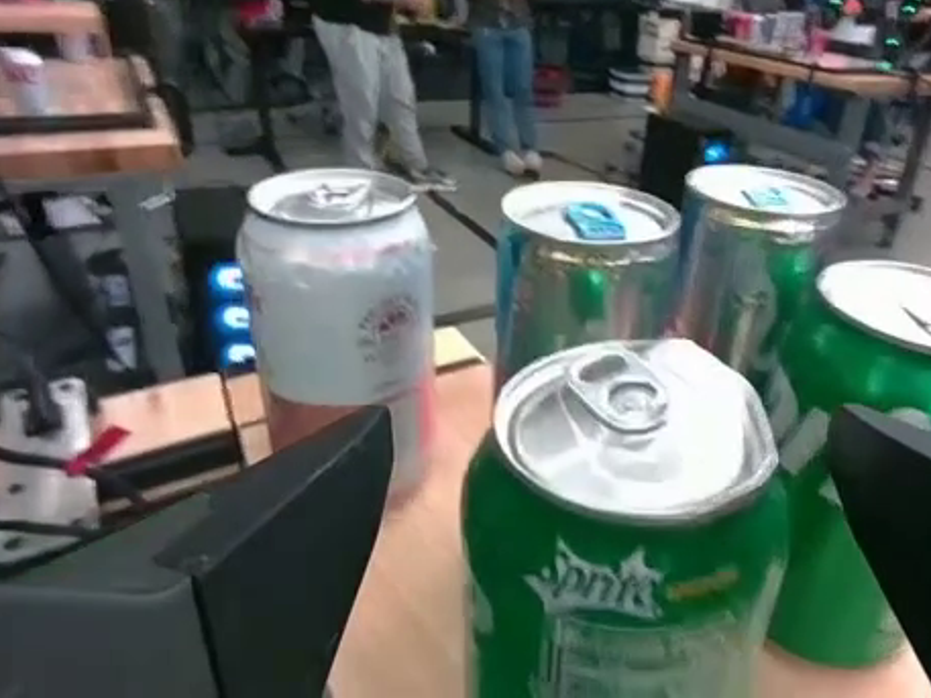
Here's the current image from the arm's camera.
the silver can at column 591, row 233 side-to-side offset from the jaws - left by 0.1 inches
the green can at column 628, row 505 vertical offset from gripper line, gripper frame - down by 0.3 inches
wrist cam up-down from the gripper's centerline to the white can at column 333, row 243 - up by 0.3 inches
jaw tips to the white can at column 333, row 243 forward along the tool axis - 4.1 inches
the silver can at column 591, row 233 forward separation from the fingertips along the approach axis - 3.3 inches
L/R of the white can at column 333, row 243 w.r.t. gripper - left
